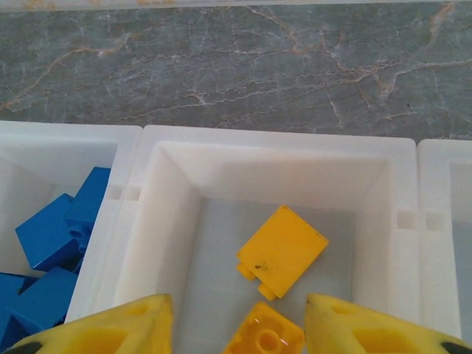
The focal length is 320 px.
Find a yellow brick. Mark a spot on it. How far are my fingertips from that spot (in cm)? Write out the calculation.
Where the fingertips would meet: pixel (239, 309), depth ~ 9.3 cm
Yellow brick: pixel (284, 247), depth ~ 16.5 cm
Forward = object depth - fingertip depth = 16.5 - 9.3 = 7.2 cm
Right of the fingertips ~ 2.4 cm
Down from the fingertips ~ -0.5 cm
Straight-line distance = sqrt(forward**2 + right**2 + down**2) = sqrt(7.2**2 + 2.4**2 + (-0.5)**2) = 7.6 cm
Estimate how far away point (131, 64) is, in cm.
27.7
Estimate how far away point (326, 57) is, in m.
0.246
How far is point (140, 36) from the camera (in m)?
0.288
